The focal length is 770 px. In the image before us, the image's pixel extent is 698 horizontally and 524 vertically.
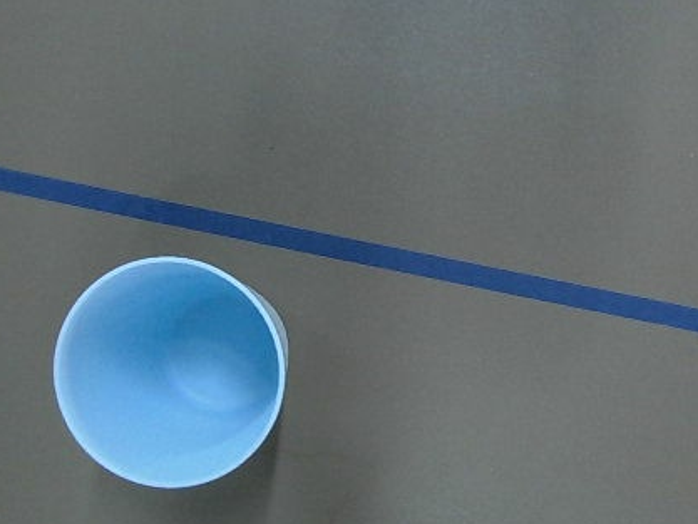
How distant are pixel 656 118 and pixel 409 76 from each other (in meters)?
0.109

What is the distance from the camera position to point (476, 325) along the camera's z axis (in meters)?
0.334

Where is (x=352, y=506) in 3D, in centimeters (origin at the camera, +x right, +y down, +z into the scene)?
(0.2, 10.7, 33.7)

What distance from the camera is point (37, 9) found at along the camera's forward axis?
0.346 m

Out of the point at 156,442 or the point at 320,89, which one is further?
the point at 320,89

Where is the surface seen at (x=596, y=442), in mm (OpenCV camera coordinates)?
(108, 79, 331)

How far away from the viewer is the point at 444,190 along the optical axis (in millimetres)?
335

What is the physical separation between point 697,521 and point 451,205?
0.573 feet

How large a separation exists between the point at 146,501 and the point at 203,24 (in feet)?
0.691

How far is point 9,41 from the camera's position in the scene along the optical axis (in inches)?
13.66

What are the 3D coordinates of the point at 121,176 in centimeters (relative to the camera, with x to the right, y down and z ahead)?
(-10.0, -3.7, 34.4)

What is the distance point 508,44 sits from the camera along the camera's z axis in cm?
33.4

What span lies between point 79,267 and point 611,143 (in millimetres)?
239

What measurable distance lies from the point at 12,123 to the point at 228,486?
7.31 inches

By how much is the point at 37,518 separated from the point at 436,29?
27.7cm

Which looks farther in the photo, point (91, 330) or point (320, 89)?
point (320, 89)

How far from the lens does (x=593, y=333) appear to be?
331 mm

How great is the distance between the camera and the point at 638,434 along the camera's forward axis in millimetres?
330

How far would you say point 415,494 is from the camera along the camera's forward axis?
1.100ft

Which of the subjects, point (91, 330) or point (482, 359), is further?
point (482, 359)

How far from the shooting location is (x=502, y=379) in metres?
0.333
